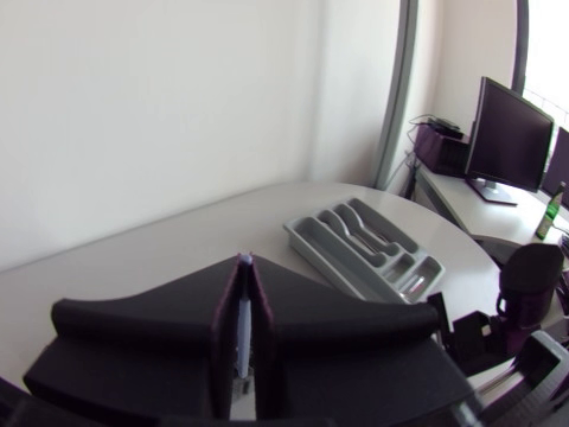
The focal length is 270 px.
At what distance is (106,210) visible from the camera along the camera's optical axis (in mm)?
565

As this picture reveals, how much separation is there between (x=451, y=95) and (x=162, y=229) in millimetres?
2157

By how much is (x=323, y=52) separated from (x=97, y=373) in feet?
3.20

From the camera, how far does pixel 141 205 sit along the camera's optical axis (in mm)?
635

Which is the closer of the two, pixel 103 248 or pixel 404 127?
pixel 103 248

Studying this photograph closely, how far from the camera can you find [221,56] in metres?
0.57

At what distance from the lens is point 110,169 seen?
0.53 m

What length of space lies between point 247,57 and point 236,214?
17.24 inches

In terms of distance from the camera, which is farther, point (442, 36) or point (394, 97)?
point (442, 36)

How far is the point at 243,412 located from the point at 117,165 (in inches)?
22.66

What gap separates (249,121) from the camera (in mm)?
745

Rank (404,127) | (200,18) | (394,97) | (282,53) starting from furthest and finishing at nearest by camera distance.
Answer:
(404,127)
(394,97)
(282,53)
(200,18)

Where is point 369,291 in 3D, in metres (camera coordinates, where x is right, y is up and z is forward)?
(0.194, -0.175, 0.571)

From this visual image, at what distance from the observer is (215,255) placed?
60.7 cm

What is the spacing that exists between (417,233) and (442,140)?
0.63 meters

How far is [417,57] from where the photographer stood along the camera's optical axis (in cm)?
134.6

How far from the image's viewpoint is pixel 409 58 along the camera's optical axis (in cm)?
72.1

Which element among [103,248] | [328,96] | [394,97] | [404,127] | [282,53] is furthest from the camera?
[404,127]

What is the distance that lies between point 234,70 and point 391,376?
0.72 m

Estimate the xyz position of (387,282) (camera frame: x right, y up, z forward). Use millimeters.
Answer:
(225, -151, 541)

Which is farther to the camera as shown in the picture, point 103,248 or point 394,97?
point 394,97

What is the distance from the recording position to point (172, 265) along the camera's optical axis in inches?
22.03

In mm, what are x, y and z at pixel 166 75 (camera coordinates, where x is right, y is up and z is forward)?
(-261, 314, 509)
